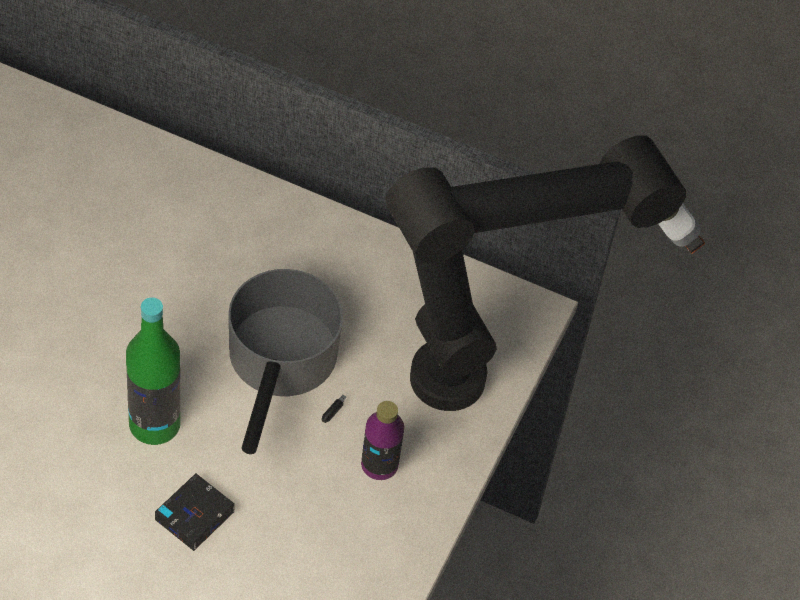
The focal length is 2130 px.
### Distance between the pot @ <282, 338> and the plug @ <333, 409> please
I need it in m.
0.15 m

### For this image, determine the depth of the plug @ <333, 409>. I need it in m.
3.17 m

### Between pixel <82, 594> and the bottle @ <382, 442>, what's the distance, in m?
0.47 m

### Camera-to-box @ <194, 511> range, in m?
3.04 m

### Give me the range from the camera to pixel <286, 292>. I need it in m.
3.25 m

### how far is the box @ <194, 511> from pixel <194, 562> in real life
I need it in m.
0.07 m

